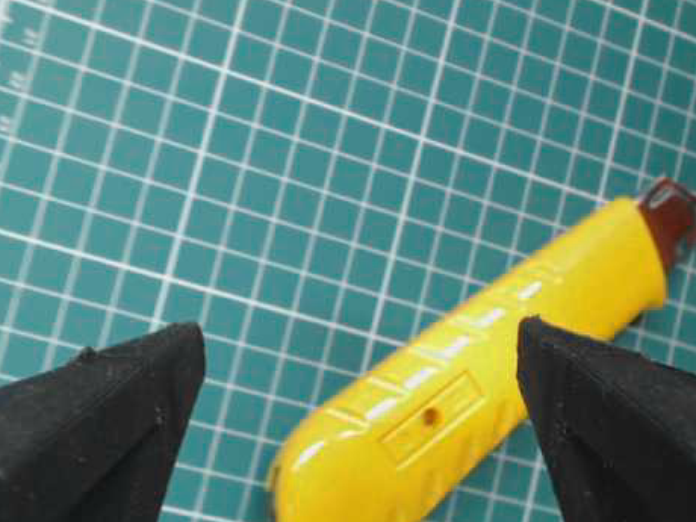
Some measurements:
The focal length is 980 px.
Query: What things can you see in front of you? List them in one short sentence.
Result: I can see a yellow cutter, a green mat with a white grid, and my two dark gripper fingers.
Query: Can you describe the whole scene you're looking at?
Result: A yellow cutter with a dark reddish-brown end lies diagonally on a green mat printed with white grid lines. My two dark gripper fingers reach in from the lower left and lower right, with part of the cutter showing between them.
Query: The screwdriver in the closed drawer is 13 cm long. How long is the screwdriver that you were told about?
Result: 13 cm
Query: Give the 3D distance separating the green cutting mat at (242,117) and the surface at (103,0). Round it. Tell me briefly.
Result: Around 4 centimetres.
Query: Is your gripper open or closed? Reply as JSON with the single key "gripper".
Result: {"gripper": "open"}
